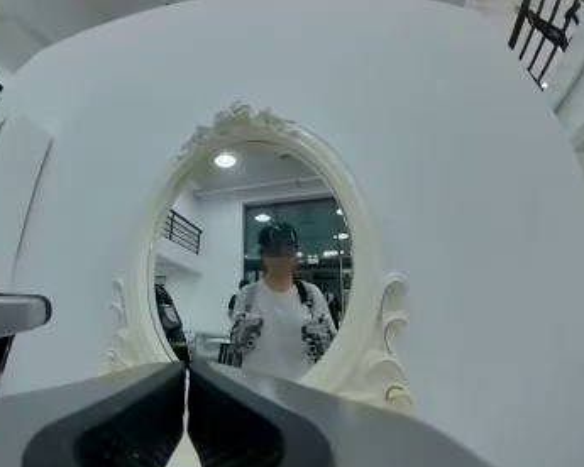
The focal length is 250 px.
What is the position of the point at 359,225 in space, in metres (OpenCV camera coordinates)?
(0.123, -0.014, 0.488)

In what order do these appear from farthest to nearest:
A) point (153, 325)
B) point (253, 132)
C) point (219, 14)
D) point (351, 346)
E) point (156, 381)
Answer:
point (219, 14) > point (253, 132) > point (153, 325) > point (351, 346) > point (156, 381)

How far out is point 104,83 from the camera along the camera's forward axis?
86.5 cm

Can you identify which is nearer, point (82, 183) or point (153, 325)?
point (153, 325)

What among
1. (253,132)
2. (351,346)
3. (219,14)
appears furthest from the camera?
(219,14)

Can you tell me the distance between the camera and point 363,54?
658mm

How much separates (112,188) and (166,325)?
0.462m

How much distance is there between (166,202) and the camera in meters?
0.585

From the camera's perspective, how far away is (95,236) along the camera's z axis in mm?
598

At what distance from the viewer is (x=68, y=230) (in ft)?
2.052

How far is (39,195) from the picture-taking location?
28.18 inches

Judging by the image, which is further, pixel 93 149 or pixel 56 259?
pixel 93 149

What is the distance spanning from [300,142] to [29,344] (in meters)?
1.045

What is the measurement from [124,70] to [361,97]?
1.003 metres

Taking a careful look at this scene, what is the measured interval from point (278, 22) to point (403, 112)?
548mm

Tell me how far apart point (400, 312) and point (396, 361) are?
0.260 feet

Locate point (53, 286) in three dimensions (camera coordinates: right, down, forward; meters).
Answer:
(-0.740, 0.180, 0.567)

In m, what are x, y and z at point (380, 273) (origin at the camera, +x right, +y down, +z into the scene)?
(0.151, 0.066, 0.454)

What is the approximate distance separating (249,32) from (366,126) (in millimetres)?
568

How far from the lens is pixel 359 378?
0.406 meters

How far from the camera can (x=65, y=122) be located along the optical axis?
842mm

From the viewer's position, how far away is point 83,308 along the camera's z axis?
53.2cm

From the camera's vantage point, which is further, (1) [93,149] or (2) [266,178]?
(1) [93,149]
